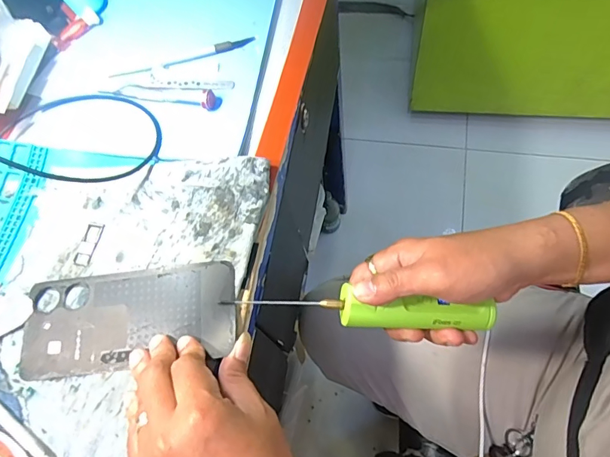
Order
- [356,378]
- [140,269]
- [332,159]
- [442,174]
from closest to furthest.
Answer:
[140,269]
[356,378]
[332,159]
[442,174]

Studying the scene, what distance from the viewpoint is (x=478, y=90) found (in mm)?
1210

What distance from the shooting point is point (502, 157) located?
50.52 inches

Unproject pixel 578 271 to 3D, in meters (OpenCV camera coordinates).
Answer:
(0.210, 0.033, 0.326)

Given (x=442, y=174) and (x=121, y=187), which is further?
(x=442, y=174)

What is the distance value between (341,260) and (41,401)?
100.2 cm

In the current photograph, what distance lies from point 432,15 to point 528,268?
0.893 metres

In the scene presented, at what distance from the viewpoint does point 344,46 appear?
1.494 m

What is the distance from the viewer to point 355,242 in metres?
1.285

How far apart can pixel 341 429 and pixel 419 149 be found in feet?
2.696

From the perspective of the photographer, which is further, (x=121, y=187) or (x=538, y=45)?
(x=538, y=45)

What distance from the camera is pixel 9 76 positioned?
0.405 m

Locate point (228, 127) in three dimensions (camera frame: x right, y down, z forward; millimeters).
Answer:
(-71, -93, 391)

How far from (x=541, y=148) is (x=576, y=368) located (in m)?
1.050

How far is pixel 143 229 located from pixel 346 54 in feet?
4.354

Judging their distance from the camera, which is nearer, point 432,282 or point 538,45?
point 432,282

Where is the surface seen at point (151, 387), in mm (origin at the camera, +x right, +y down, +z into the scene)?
(-95, 98, 262)

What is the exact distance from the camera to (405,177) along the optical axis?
1.290m

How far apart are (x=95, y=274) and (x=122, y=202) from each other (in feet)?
0.218

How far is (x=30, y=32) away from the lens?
429mm

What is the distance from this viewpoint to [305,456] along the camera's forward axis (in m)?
1.003

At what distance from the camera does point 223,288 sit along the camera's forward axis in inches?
13.12

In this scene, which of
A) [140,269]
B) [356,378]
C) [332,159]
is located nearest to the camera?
[140,269]
